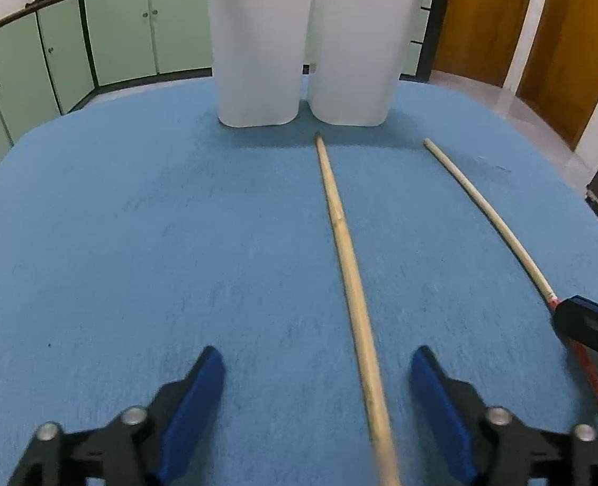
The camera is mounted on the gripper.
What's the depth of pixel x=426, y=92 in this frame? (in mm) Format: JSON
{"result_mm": 335}

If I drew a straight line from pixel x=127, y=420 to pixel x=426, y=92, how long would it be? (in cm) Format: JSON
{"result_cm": 40.0}

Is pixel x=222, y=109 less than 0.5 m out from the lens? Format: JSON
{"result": true}

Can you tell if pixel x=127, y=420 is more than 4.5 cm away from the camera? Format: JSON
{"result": true}

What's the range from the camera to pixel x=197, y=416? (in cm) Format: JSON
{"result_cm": 8.6}

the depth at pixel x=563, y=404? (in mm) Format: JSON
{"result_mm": 100}

